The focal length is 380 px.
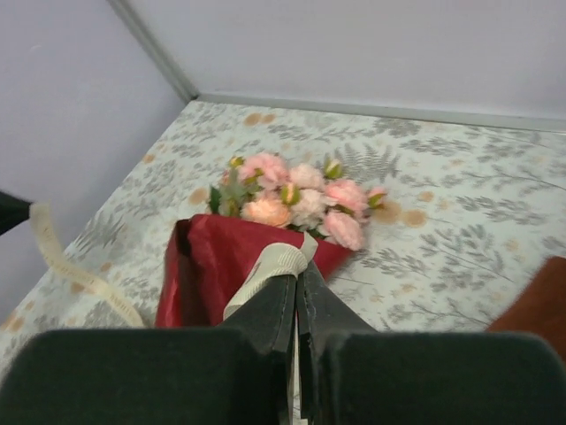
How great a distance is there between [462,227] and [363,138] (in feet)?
0.77

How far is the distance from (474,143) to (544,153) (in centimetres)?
8.9

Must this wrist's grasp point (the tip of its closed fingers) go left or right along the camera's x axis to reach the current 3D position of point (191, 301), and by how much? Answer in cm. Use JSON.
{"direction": "left", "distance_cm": 11.3}

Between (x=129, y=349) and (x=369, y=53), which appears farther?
(x=369, y=53)

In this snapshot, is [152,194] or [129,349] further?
[152,194]

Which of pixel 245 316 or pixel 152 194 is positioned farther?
pixel 152 194

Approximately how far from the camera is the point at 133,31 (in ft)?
2.77

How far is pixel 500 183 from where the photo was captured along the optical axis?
0.48m

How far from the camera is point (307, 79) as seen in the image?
716 mm

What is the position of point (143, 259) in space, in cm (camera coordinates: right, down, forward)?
(-24.3, 8.3, 67.8)

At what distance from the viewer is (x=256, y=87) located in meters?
0.82

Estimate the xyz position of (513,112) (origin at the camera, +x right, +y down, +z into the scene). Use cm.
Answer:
(33.3, -14.4, 53.6)

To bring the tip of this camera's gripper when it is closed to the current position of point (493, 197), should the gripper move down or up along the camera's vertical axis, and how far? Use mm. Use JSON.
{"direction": "up", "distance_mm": 40}

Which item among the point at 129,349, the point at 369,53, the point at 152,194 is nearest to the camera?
the point at 129,349

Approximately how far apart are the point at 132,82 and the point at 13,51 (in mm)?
228

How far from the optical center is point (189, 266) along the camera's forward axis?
0.48 meters

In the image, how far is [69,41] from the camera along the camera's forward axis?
0.76 meters

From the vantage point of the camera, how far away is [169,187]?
2.539ft

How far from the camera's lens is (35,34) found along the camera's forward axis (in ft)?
2.35

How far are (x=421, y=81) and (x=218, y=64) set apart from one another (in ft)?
1.44

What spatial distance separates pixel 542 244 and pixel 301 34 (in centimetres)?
47.5

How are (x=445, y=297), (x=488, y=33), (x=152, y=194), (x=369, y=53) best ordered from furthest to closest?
(x=152, y=194) > (x=369, y=53) > (x=488, y=33) > (x=445, y=297)

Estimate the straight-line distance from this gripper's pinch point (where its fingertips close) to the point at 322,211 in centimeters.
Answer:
37.3

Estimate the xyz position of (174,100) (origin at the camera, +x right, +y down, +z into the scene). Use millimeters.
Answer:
(-271, -280, 972)

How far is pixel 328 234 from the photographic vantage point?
19.47 inches

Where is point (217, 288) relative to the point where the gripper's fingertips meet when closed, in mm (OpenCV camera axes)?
(-86, 72, 319)

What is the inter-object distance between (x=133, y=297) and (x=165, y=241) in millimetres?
108
